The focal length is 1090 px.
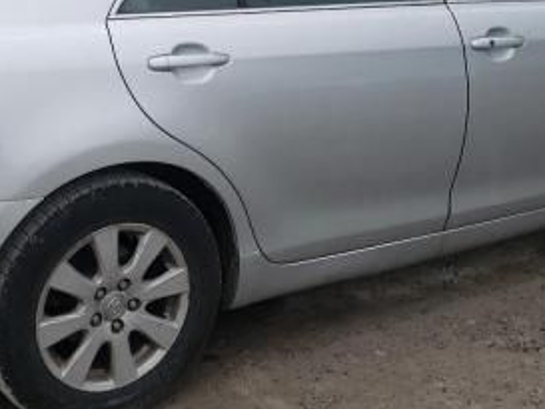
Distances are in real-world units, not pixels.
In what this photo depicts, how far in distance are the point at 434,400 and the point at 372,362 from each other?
0.28m

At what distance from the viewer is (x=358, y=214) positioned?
3369 millimetres

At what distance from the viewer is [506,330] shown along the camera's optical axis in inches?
147

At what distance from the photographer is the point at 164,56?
2840mm

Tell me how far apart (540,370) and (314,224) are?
86 centimetres

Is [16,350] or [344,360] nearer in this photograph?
[16,350]

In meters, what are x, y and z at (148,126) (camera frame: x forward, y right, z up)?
(2.79, -0.32, 0.20)

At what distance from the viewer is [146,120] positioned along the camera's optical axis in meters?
2.79

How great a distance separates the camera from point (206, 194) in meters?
3.04

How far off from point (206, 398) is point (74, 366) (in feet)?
1.66

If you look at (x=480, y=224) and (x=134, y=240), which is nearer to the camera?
(x=134, y=240)

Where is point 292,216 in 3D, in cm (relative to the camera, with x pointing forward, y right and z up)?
(321, 6, -3)

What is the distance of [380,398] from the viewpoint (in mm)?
3268

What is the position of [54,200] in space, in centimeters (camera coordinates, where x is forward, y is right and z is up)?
(269, -54, 1)

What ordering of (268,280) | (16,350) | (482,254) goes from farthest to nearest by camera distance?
1. (482,254)
2. (268,280)
3. (16,350)

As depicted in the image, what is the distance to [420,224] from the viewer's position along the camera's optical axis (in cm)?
355

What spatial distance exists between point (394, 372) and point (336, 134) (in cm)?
77

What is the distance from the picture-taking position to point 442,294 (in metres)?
4.02

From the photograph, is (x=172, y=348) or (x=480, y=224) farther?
(x=480, y=224)

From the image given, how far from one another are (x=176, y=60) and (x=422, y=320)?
144cm

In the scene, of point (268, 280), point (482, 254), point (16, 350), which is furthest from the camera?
point (482, 254)

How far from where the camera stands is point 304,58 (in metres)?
3.11

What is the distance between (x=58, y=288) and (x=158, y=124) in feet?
1.61
